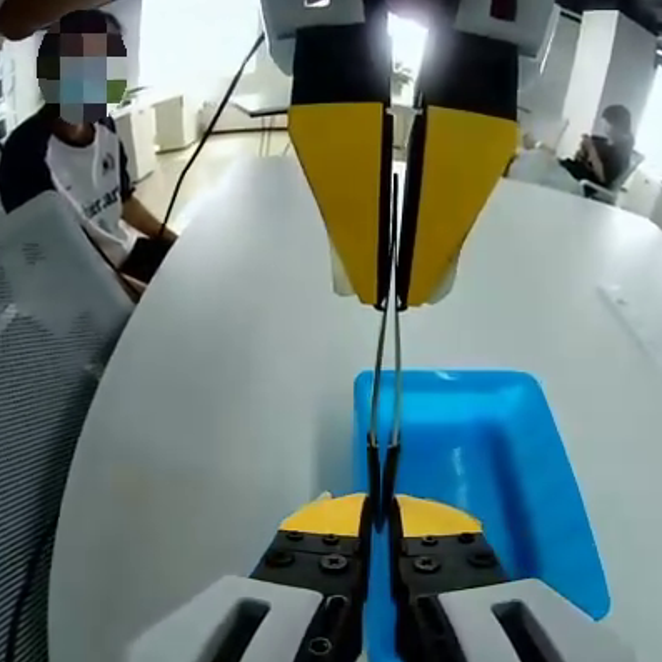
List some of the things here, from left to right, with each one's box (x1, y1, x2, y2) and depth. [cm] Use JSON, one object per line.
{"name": "white cabinet", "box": [112, 103, 157, 183], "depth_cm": 206.8}
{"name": "white cabinet", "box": [153, 95, 198, 152], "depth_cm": 282.3}
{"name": "gray mesh chair", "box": [580, 152, 644, 205], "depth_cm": 168.3}
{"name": "white cabinet", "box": [615, 172, 662, 218], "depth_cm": 228.4}

